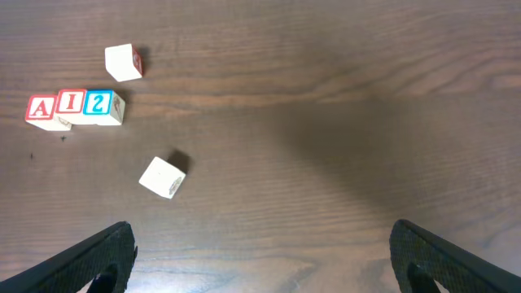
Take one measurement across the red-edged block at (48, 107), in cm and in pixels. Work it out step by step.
Physical span: about 3.9 cm
Edge pixels: (48, 95), (48, 130)
Span in pixels = 130 - 95 = 35 px
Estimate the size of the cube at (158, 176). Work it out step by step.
Physical span: about 3.7 cm
Edge pixels: (146, 169), (178, 187)
Span in pixels = sqrt((178 - 146)^2 + (187 - 169)^2) = 37 px
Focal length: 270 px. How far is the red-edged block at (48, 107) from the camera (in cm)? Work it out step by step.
Depth = focal length * physical span / span in pixels = 270 * 3.9 / 35 = 30.1 cm
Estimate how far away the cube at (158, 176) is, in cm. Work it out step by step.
Depth = focal length * physical span / span in pixels = 270 * 3.7 / 37 = 27.0 cm
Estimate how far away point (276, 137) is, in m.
0.306
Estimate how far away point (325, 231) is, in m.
0.277
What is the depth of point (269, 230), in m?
0.277
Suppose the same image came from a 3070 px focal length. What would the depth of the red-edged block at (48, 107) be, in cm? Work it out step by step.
Depth = focal length * physical span / span in pixels = 3070 * 3.9 / 35 = 342.1 cm
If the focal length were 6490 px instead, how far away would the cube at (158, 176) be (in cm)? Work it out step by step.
Depth = focal length * physical span / span in pixels = 6490 * 3.7 / 37 = 649.0 cm
